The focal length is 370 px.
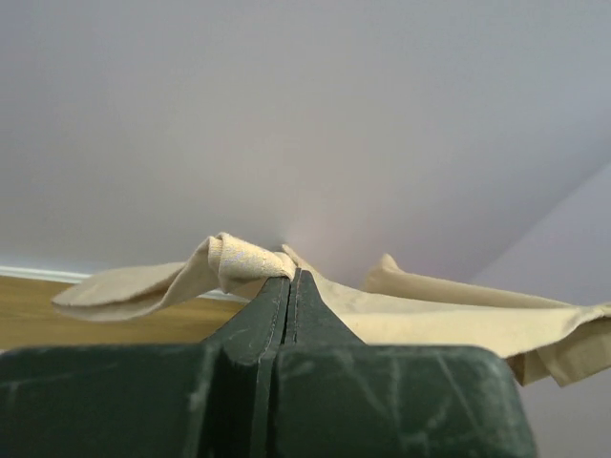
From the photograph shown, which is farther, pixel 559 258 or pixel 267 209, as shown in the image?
pixel 559 258

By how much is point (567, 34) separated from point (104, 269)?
2.800 feet

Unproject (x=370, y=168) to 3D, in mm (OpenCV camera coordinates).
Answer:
(109, -115, 648)

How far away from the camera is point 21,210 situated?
571 mm

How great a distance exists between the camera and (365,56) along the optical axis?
0.50m

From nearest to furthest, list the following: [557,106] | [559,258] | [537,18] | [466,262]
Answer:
1. [537,18]
2. [557,106]
3. [559,258]
4. [466,262]

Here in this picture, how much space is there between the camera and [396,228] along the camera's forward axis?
785 mm

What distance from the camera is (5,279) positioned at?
0.64m

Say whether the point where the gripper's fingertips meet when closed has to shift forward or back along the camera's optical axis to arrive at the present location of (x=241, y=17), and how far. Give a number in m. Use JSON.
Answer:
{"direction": "forward", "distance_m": 0.282}

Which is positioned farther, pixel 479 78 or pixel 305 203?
pixel 305 203

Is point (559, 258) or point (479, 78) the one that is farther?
point (559, 258)

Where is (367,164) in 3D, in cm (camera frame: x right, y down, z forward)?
(10.1, -12.0, 64.1)

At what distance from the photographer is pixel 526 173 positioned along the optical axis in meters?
0.74

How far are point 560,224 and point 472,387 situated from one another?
0.98m

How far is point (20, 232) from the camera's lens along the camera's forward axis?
0.60m

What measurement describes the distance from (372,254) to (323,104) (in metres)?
0.40

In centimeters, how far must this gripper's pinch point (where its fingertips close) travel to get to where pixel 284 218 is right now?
55.3

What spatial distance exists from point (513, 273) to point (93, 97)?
940 mm

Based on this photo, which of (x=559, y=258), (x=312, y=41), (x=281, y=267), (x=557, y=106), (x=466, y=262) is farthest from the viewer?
(x=466, y=262)

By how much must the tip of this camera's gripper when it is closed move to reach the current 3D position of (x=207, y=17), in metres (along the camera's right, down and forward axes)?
(-0.109, -0.265, 0.275)

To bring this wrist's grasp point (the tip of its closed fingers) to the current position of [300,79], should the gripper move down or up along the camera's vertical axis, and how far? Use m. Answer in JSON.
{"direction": "up", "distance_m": 0.226}

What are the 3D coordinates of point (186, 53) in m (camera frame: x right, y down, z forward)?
(-0.147, -0.219, 0.450)

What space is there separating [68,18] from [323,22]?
0.931 ft

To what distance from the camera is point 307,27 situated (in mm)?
455

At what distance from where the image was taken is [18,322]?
605 millimetres

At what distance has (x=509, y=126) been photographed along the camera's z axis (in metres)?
0.64

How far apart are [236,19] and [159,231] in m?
0.38
